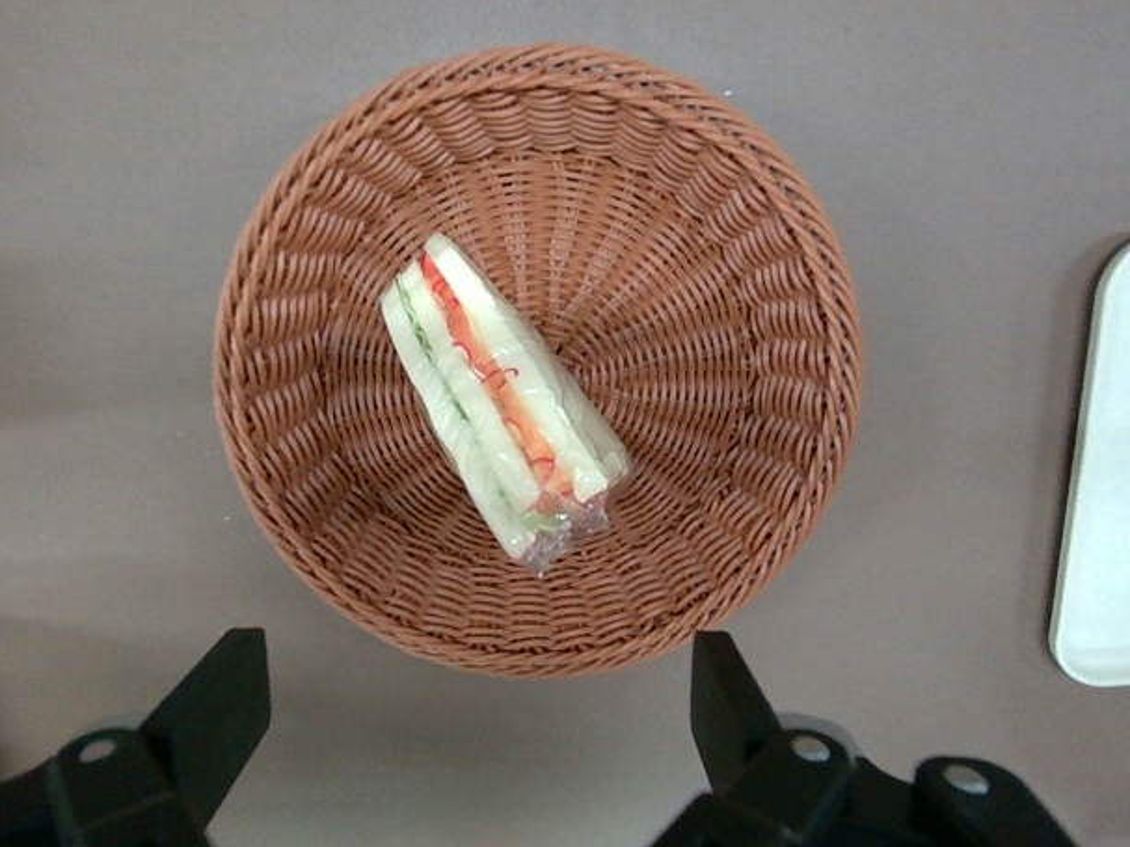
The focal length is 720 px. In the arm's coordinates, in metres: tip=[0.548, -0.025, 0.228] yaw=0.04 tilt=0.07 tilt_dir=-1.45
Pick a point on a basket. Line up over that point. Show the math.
Basket: at (656, 237)
Going straight down, the gripper lands at: (502, 486)
Offset right in the image ≈ 0.073 m
Offset up in the image ≈ 0.088 m
Image right, in the arm's axes = (cos(yaw), sin(yaw)) = (cos(0.04), sin(0.04)) = (0.999, 0.040)
Image up, in the arm's axes = (-sin(yaw), cos(yaw)) = (-0.040, 0.999)
Move = offset right · image right + offset up · image up = 0.073 · (0.999, 0.040) + 0.088 · (-0.040, 0.999) = (0.069, 0.091) m
New position = tip + move = (0.548, -0.025) + (0.069, 0.091) = (0.617, 0.066) m
Length of the move = √(0.069² + 0.091²) = 0.114 m
Already lined up (within 0.02 m)? 0.114 ≥ 0.02, so no
